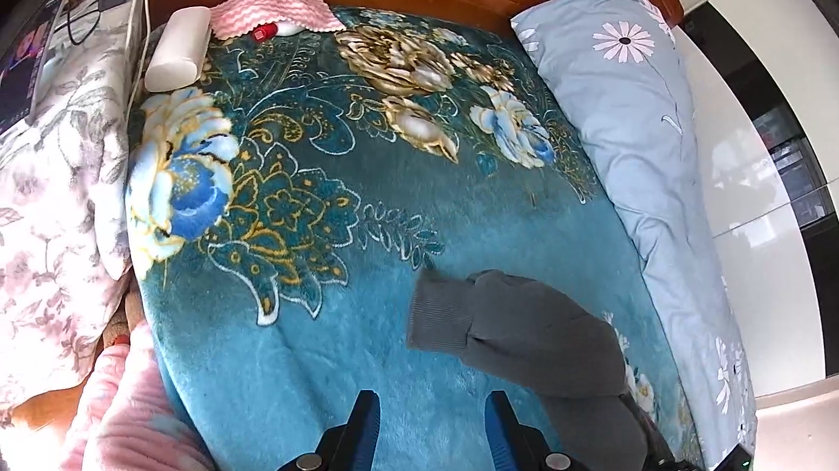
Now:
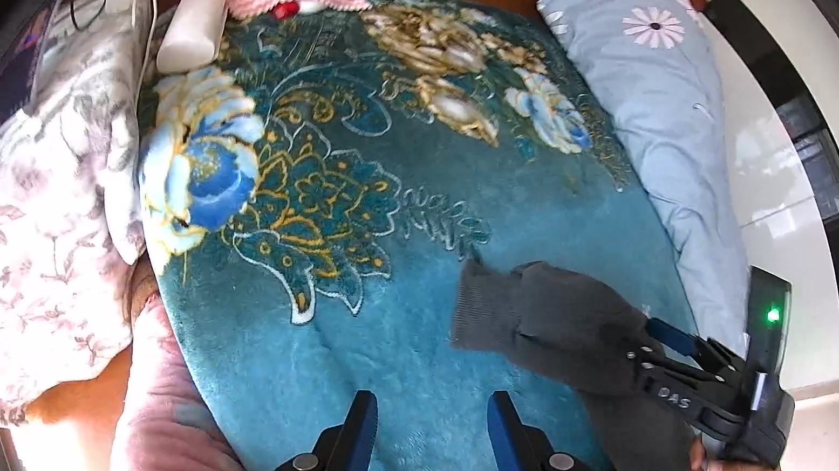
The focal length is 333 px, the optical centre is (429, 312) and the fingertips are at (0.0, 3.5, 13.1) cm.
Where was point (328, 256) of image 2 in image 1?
[292, 265]
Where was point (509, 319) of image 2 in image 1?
[462, 323]
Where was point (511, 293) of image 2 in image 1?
[465, 300]
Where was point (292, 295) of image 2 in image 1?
[258, 300]
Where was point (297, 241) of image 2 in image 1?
[264, 251]
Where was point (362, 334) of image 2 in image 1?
[320, 337]
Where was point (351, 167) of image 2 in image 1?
[316, 184]
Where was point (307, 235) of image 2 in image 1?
[274, 246]
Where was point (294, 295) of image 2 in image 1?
[260, 300]
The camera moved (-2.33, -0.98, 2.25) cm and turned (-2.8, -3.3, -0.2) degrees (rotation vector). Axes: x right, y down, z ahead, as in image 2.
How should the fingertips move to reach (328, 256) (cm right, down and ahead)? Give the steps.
Match in image 1: (292, 265)
Lens distortion: too large to triangulate
Depth ≈ 24.3 cm
Right of the camera ≈ -7.6 cm
Down from the camera ≈ -4.2 cm
From the fingertips = (right, down, depth) − fingertips = (-7.6, -4.2, 24.3) − (0.0, 3.5, 13.1) = (-7.6, -7.7, 11.2) cm
Between the fingers? no
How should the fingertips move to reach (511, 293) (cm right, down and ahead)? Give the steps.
Match in image 1: (465, 300)
Lens distortion: too large to triangulate
Depth ≈ 28.3 cm
Right of the camera ≈ 7.2 cm
Down from the camera ≈ -1.6 cm
From the fingertips = (right, down, depth) − fingertips = (7.2, -1.6, 28.3) − (0.0, 3.5, 13.1) = (7.2, -5.1, 15.2) cm
Between the fingers? no
